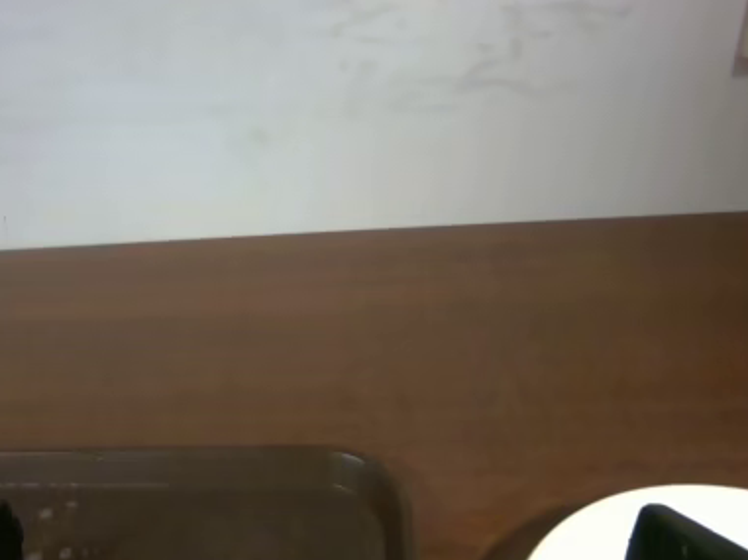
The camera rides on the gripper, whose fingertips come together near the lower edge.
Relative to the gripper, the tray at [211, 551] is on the left.
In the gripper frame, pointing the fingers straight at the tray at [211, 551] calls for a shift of 0.05 metres to the left and 0.17 metres down.
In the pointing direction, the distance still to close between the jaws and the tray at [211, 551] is 0.16 metres.
